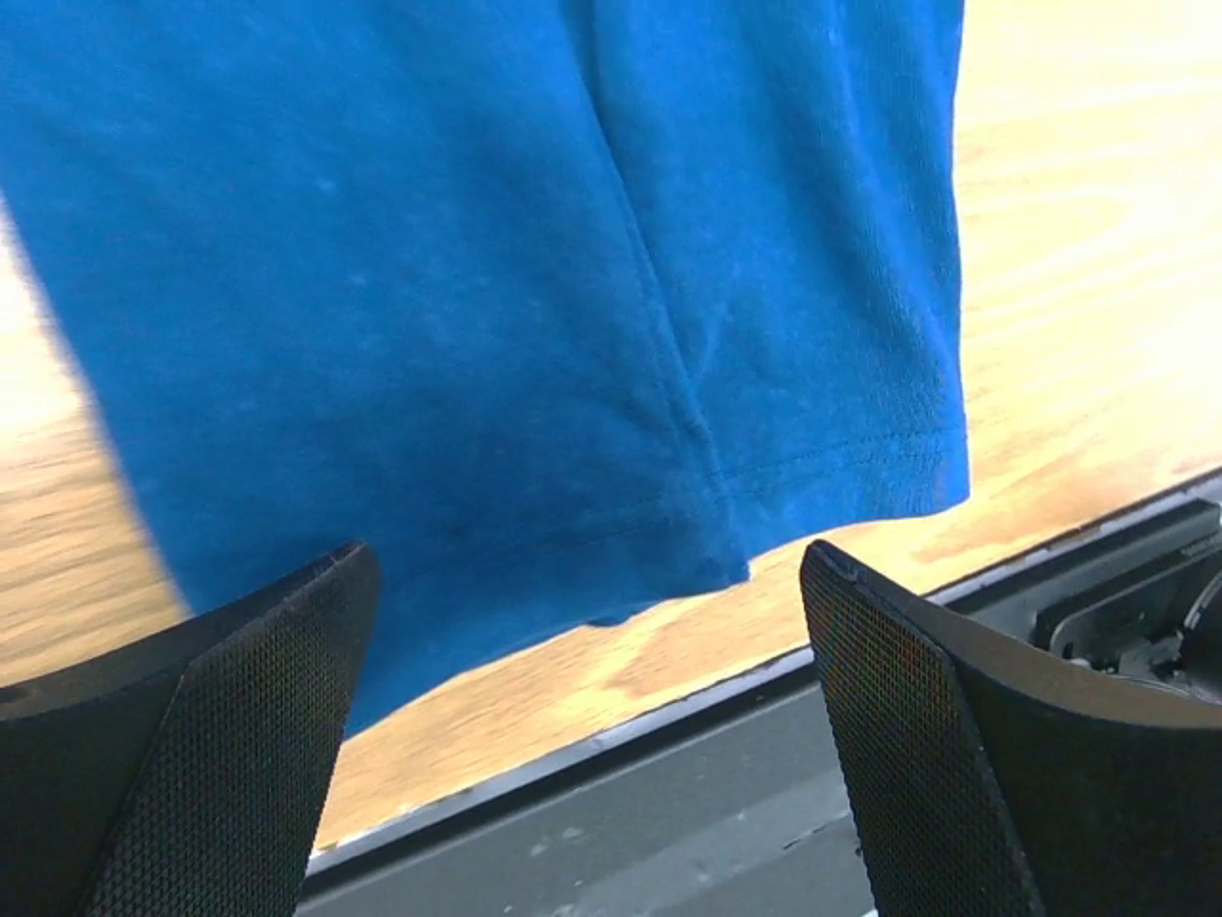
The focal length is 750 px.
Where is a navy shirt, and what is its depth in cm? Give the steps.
Location: (558, 300)
Edges: (81, 364), (957, 364)
Span in the image = 957 - 81 = 876 px
True span ≈ 19.7 cm
Distance = focal length · true span / span in the image = 750 · 19.7 / 876 = 16.9 cm
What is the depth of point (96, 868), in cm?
7.1
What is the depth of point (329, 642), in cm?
12.5
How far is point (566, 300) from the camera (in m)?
0.154
